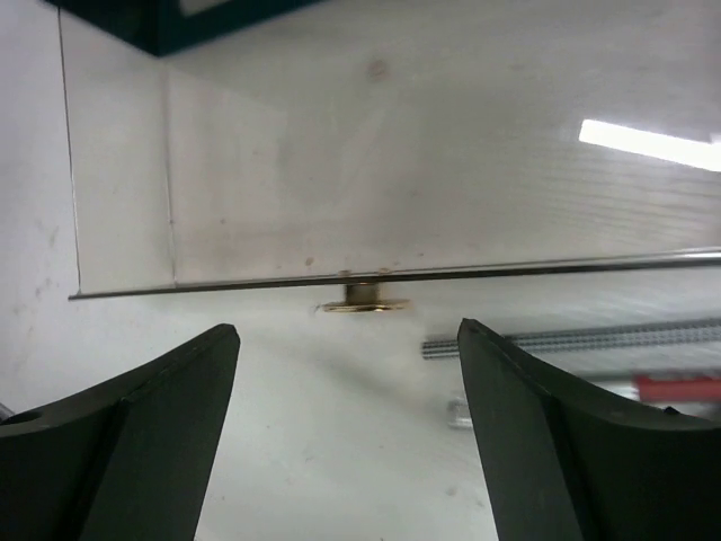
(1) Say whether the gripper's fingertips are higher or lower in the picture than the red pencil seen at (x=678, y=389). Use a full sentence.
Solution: The gripper's fingertips are higher in the picture.
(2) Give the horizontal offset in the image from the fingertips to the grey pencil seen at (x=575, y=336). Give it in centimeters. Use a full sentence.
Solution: Measured left/right from the fingertips, the grey pencil seen at (x=575, y=336) sits 10.0cm to the right.
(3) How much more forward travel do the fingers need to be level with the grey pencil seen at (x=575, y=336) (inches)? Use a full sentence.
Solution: Along the gripper's pointing direction, the grey pencil seen at (x=575, y=336) lies ahead of the fingertips by 0.9in.
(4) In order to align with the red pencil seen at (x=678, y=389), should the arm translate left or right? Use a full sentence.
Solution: The red pencil seen at (x=678, y=389) lies to the gripper's right.
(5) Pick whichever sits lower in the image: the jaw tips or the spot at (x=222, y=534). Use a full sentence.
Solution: In the image, the spot at (x=222, y=534) appears lower than the jaw tips.
